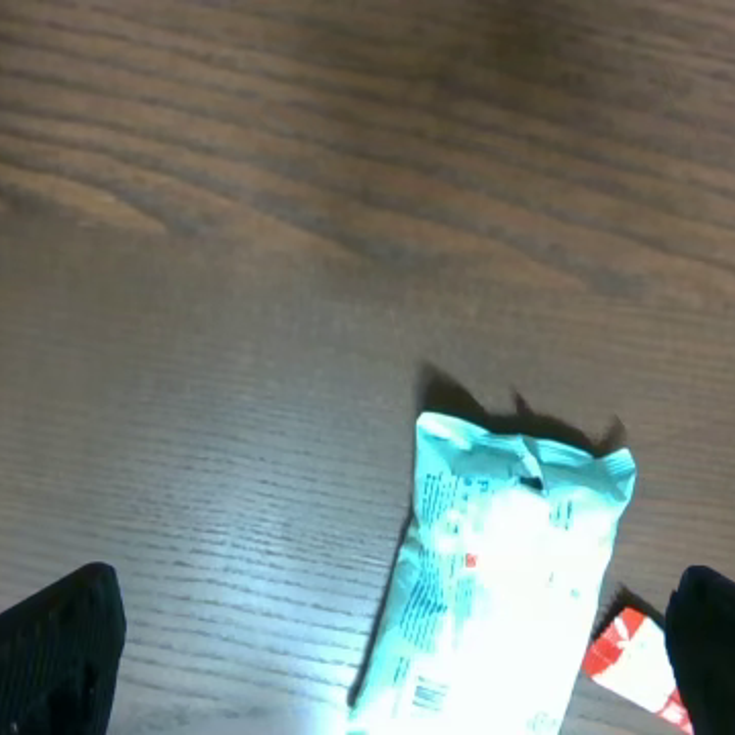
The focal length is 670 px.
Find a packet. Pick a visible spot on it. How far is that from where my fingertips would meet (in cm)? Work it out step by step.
Where the fingertips would meet: pixel (384, 602), depth ≈ 9.5 cm
Packet: pixel (519, 501), depth ≈ 23.3 cm
Forward = object depth - fingertip depth = 23.3 - 9.5 = 13.8 cm
Right of the fingertips ≈ 4.6 cm
Down from the fingertips ≈ 1.3 cm
Straight-line distance = √(forward² + right² + down²) = √(13.8² + 4.6² + 1.3²) = 14.6 cm
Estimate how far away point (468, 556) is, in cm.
23.5
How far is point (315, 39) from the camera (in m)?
0.246
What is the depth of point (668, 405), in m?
0.259
